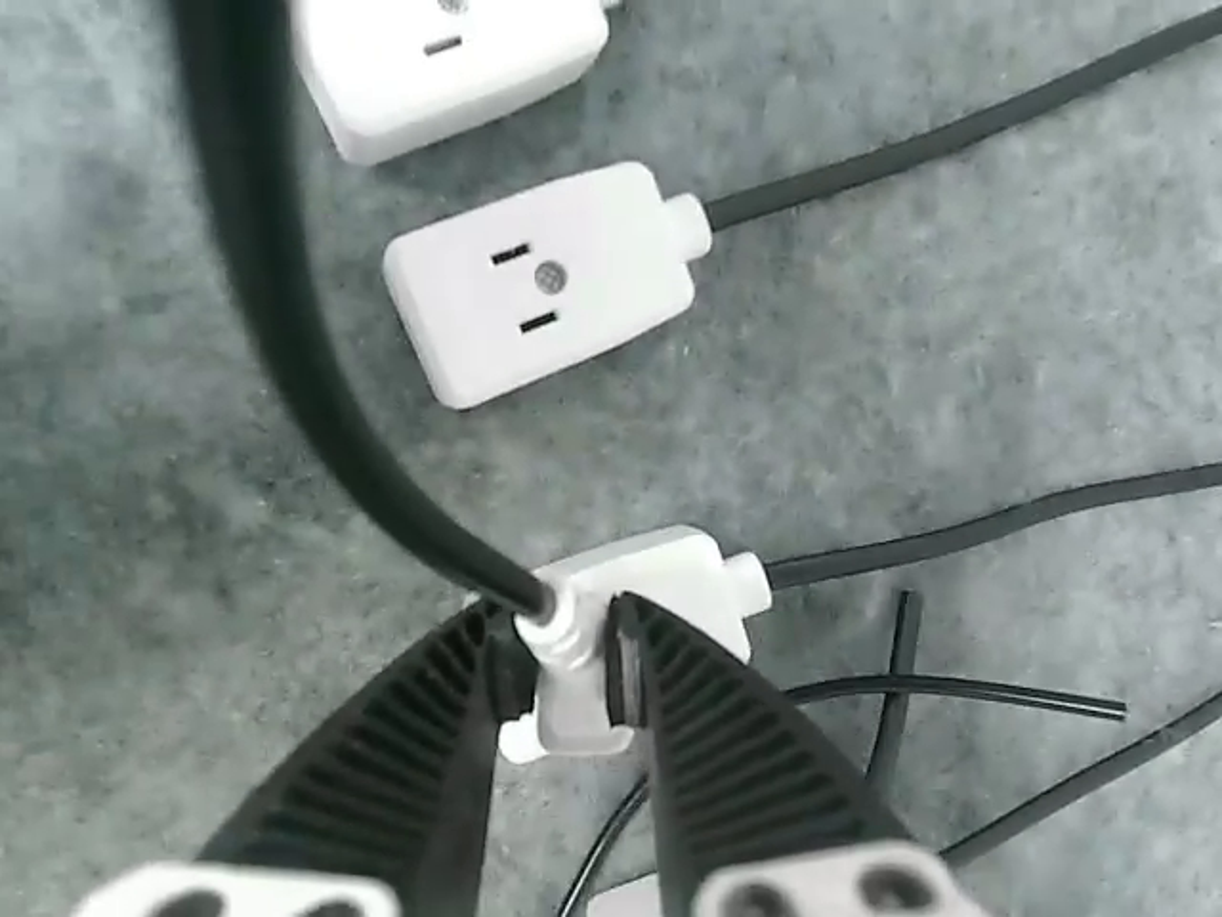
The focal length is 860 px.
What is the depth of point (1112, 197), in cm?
19.5
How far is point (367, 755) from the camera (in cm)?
9.0
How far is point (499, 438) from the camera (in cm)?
17.0
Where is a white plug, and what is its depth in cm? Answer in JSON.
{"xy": [520, 287], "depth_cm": 15.0}
